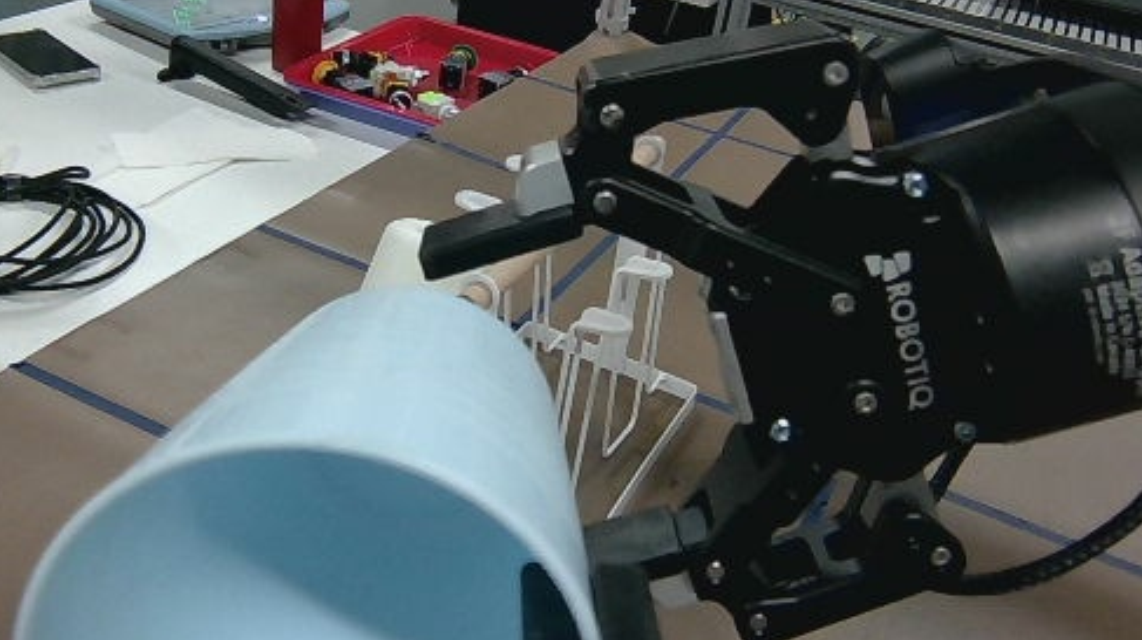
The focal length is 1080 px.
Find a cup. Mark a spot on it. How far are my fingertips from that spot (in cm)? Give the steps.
Where the fingertips would meet: pixel (598, 630), depth: about 16.0 cm
Cup: pixel (303, 563), depth: about 18.9 cm
Forward = object depth - fingertip depth = 18.9 - 16.0 = 2.9 cm
Right of the fingertips: about -4.9 cm
Down from the fingertips: about -0.1 cm
Total distance = sqrt(forward^2 + right^2 + down^2) = sqrt(2.9^2 + (-4.9)^2 + (-0.1)^2) = 5.7 cm
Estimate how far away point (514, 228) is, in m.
0.23
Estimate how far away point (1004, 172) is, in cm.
22.6
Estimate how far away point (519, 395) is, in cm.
17.9
